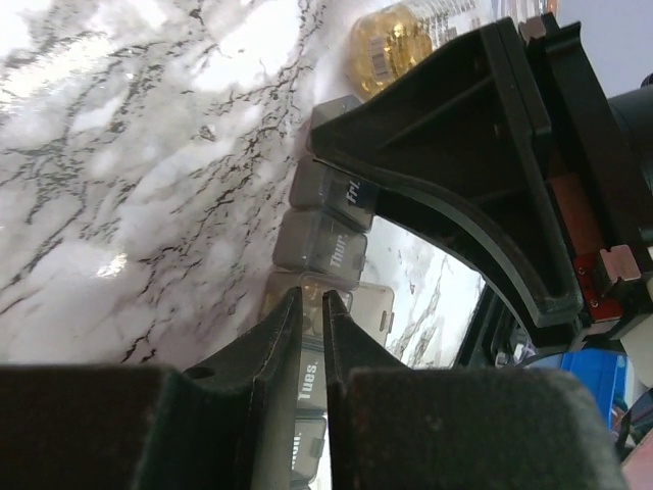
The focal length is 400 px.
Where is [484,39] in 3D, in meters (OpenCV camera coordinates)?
(0.051, -0.069, 0.129)

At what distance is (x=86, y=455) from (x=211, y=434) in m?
0.021

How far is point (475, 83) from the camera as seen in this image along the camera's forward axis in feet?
0.465

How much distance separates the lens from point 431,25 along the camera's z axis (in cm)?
19.9

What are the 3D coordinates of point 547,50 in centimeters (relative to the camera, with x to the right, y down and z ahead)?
(6.9, -6.3, 12.5)

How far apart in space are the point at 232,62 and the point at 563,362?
2.525 ft

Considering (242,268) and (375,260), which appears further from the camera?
(375,260)

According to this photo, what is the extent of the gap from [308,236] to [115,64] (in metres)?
0.090

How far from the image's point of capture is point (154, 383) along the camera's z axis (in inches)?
1.36

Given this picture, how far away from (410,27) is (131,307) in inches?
6.97

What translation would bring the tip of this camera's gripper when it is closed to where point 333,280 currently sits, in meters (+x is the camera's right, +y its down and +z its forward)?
(0.008, -0.005, 0.029)

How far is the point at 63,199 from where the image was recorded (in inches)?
4.56

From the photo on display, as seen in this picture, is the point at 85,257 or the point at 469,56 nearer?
the point at 85,257

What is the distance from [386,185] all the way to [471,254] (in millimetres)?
52

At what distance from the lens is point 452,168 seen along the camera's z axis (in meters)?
0.135

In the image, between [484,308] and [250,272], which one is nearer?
[250,272]

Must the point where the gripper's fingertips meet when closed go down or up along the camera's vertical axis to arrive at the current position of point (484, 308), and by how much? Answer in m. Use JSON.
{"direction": "down", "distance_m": 0.040}

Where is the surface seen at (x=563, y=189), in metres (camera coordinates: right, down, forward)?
(0.071, -0.018, 0.121)

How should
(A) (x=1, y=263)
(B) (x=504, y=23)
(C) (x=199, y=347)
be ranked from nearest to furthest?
(A) (x=1, y=263) < (B) (x=504, y=23) < (C) (x=199, y=347)

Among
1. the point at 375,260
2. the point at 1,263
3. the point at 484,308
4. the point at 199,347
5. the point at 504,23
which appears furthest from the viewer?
the point at 484,308

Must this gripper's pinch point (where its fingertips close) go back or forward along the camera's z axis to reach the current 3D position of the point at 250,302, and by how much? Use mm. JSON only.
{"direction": "forward", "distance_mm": 22}

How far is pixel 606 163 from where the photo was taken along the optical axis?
0.108m

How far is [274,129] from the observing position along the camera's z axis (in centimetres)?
17.8

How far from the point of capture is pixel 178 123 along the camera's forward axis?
0.142 metres

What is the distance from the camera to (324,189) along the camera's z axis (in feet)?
0.566

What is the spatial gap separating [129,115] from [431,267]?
0.235 metres

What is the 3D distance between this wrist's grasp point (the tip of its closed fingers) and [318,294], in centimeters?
2.4
